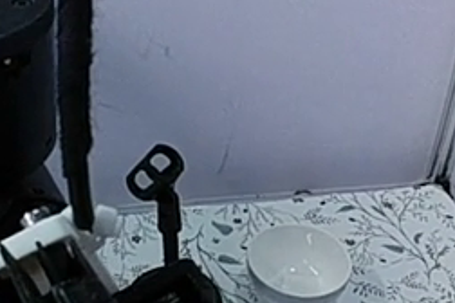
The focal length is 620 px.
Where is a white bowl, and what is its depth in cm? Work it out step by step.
Location: (298, 264)
Edges: (250, 269), (349, 269)
Apparent size = 349 - 250 = 99 px
Actual size ~ 11.3 cm
Distance from the camera = focal length * actual size / apparent size = 620 * 11.3 / 99 = 70.8 cm
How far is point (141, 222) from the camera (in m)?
0.823
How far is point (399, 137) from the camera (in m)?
0.894
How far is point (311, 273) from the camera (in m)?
0.695
